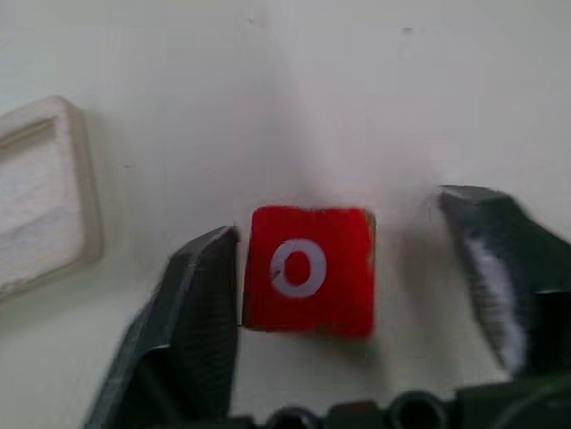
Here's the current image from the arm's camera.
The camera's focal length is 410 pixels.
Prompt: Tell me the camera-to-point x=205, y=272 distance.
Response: approximately 8.2 centimetres

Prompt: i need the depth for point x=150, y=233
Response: approximately 11.7 centimetres

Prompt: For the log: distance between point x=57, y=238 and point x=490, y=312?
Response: approximately 11.2 centimetres

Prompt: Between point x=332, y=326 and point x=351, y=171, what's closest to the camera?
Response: point x=332, y=326

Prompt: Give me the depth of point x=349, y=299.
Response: approximately 9.4 centimetres

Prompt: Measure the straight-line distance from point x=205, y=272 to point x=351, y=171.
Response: approximately 5.3 centimetres

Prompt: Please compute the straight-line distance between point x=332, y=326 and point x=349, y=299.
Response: approximately 0.7 centimetres

